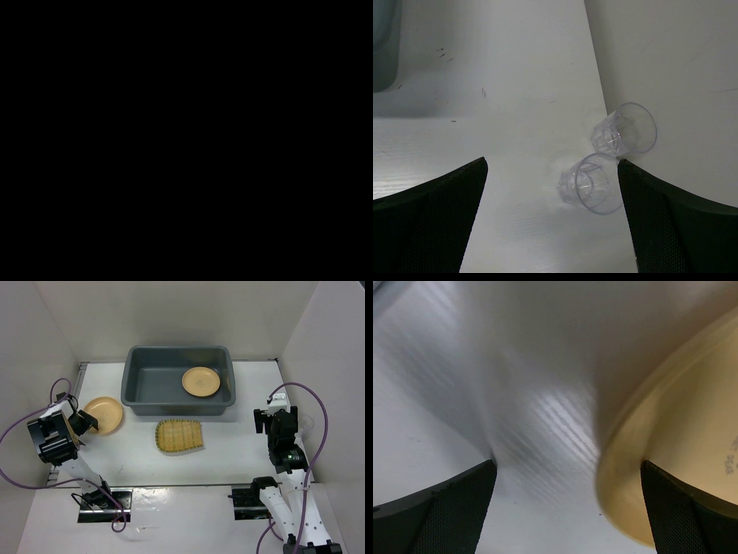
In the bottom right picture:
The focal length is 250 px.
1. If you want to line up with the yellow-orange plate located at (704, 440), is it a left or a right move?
right
